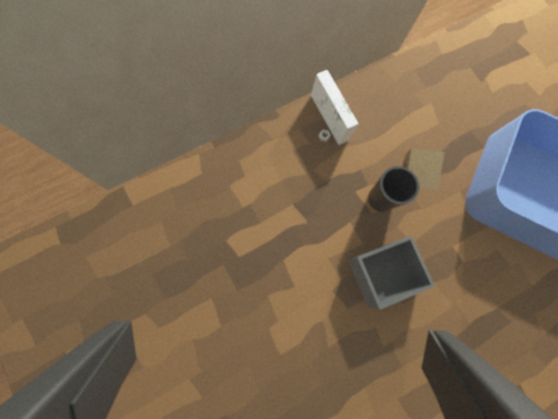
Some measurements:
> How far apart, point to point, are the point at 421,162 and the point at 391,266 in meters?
0.145m
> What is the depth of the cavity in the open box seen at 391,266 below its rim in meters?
0.040m
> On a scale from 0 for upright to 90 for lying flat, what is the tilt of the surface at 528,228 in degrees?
0°
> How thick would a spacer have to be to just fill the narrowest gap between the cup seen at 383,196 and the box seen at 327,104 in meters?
0.069m
